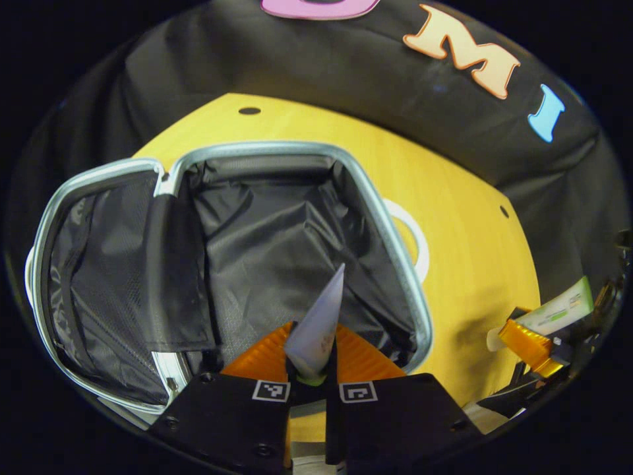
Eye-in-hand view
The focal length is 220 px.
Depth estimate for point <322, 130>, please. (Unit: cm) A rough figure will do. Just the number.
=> 42
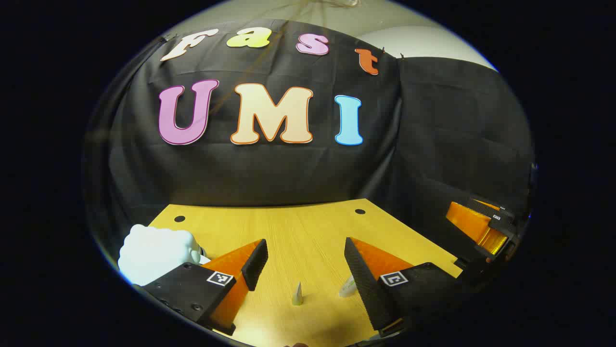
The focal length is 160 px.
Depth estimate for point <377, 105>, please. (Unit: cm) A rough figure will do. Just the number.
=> 71
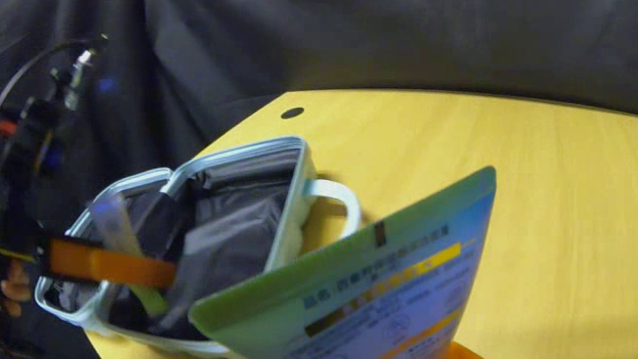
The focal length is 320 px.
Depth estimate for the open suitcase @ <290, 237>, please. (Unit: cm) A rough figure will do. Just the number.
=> 31
